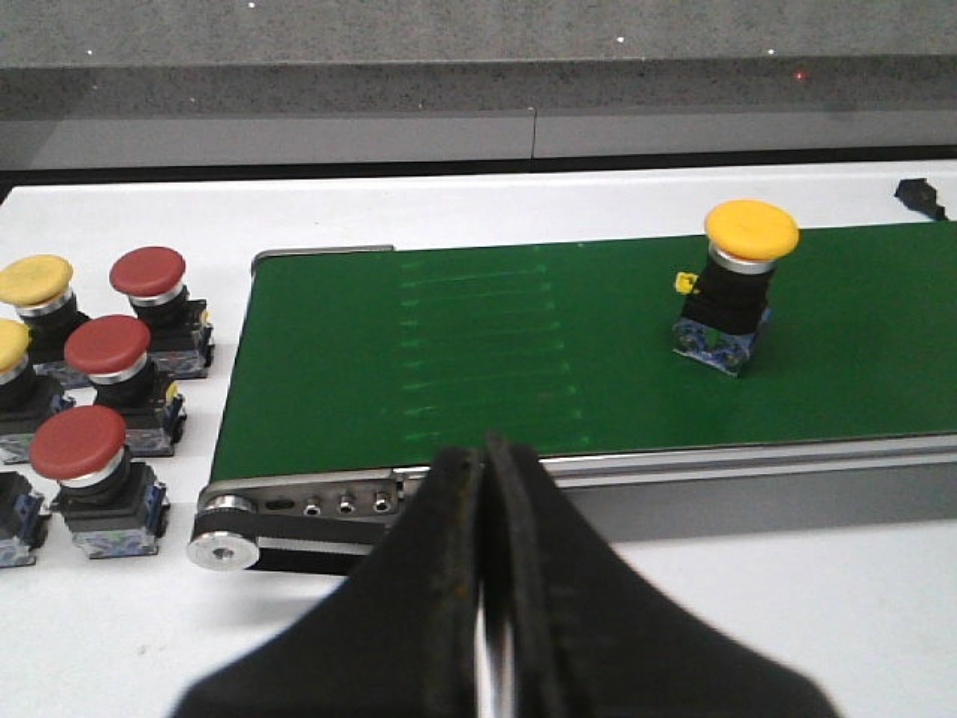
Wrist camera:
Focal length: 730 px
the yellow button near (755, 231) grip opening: 37 millimetres
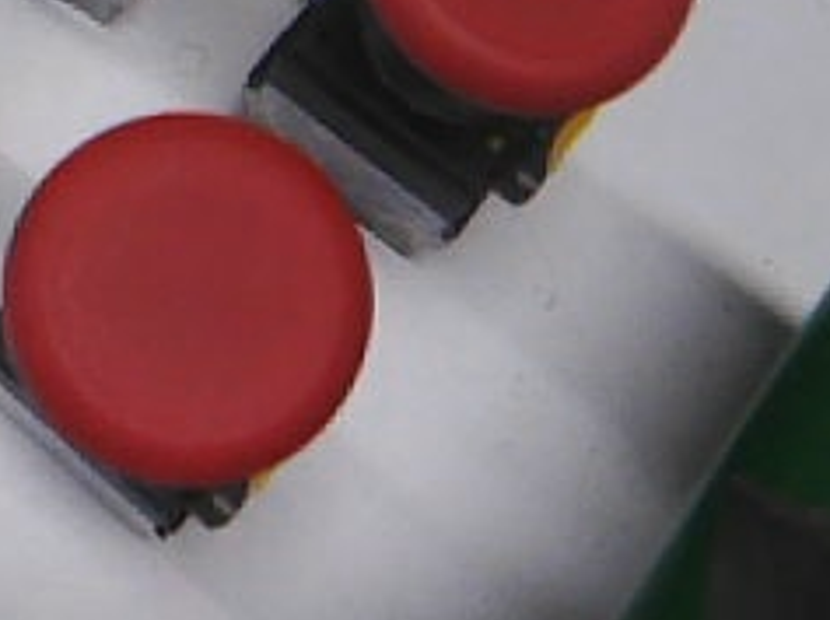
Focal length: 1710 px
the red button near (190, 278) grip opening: 37 millimetres
